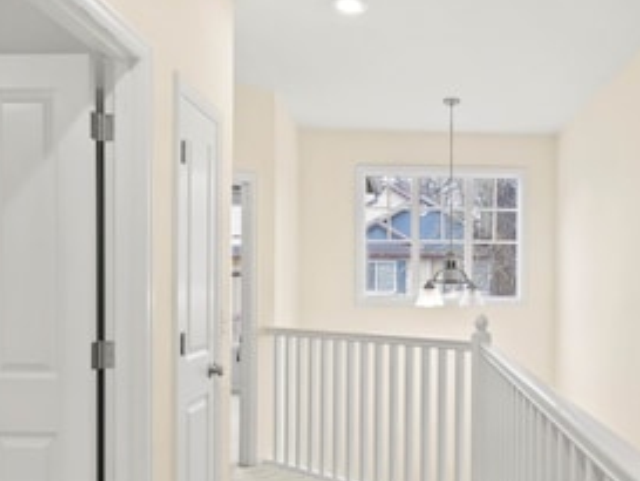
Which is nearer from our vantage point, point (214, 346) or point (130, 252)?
point (130, 252)

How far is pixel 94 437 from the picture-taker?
2508mm

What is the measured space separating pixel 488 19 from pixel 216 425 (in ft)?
7.85

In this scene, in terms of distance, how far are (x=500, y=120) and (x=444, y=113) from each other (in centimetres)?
51

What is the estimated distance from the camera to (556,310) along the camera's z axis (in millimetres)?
6595

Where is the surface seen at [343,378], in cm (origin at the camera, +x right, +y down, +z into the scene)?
(16, 92, 521)

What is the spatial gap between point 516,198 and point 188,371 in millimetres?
4479

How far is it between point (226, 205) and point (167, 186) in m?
0.85

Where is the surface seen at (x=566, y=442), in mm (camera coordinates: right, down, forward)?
(538, 442, 1628)

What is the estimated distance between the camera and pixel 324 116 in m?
6.35

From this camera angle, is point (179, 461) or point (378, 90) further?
point (378, 90)

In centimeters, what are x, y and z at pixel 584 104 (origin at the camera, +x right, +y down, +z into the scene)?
(194, -100, 561)

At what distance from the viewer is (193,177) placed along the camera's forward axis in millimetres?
3130

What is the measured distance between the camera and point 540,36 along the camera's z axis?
4257mm

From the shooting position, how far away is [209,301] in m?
3.37

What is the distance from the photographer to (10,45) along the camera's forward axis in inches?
107

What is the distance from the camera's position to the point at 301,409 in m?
5.34

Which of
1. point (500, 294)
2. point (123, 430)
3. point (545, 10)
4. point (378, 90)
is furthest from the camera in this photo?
point (500, 294)

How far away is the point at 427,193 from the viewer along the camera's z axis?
22.7ft

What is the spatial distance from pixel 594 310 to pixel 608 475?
14.2 feet

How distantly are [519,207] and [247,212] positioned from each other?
2519mm

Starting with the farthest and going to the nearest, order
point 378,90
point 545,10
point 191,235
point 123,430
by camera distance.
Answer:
point 378,90 → point 545,10 → point 191,235 → point 123,430
